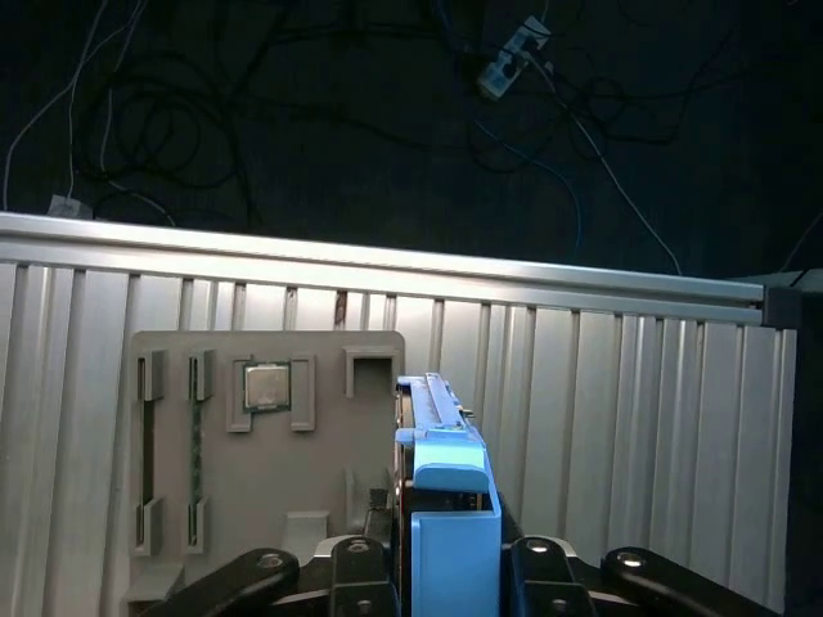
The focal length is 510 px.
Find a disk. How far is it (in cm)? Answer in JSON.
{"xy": [452, 513], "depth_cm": 11.8}
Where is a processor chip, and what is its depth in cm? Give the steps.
Location: (266, 384)
Edge pixels: (266, 363), (266, 409)
Size in pixels = 409 - 363 = 46 px
True size ≈ 3.5 cm
Depth = focal length × true size / size in pixels = 510 × 3.5 / 46 = 38.8 cm
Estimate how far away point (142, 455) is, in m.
0.370
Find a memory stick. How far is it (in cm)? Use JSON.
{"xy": [196, 444], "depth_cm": 38.3}
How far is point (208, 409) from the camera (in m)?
0.385
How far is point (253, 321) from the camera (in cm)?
40.2
